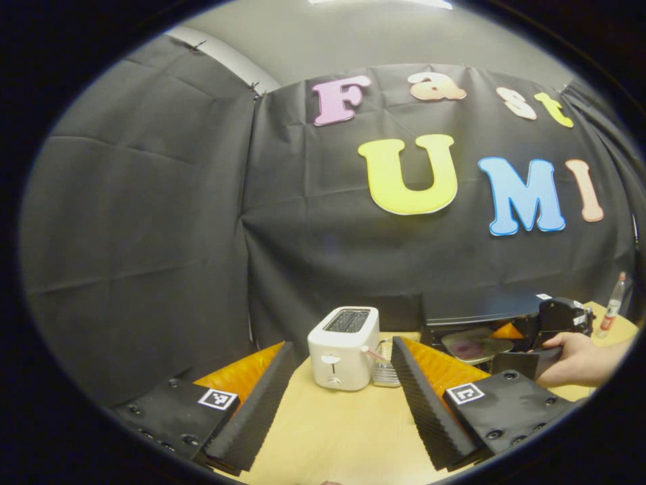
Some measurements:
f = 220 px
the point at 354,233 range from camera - 0.73 meters.
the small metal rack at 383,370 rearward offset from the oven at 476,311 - 0.05 meters.
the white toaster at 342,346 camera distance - 0.38 meters.
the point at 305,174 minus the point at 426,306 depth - 0.39 meters.
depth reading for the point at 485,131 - 0.55 meters.
